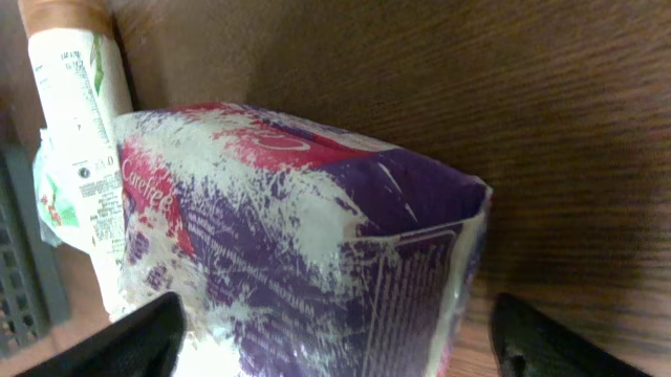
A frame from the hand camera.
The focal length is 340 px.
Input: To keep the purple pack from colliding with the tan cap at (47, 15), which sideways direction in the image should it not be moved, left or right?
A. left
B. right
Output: A
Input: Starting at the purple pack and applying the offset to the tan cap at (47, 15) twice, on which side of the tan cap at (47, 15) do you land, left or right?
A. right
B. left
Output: B
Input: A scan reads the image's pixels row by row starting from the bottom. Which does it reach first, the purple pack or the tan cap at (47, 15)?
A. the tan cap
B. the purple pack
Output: B
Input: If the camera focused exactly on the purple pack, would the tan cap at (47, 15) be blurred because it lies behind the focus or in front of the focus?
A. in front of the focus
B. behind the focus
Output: B
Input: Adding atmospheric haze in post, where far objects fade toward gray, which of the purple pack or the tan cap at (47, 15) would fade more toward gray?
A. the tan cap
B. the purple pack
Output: A
